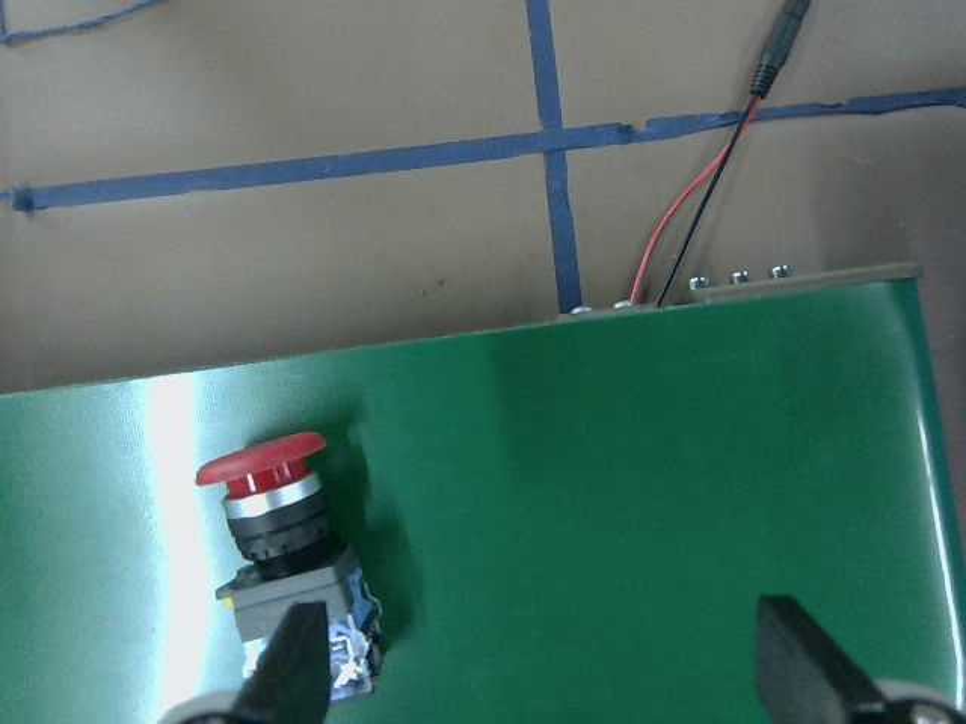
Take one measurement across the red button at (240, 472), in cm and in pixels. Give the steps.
Actual size ~ 3.6 cm
Opposite edges: (198, 484), (313, 453)
Size in the image = sqrt((313 - 198)**2 + (484 - 453)**2) = 119 px
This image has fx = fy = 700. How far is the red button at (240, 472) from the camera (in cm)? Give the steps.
Distance from the camera = focal length * actual size / size in the image = 700 * 3.6 / 119 = 21.2 cm
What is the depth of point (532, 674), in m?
0.23
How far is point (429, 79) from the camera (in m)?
0.31
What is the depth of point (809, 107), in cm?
30.7
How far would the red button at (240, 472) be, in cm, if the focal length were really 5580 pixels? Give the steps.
Distance from the camera = focal length * actual size / size in the image = 5580 * 3.6 / 119 = 168.8 cm
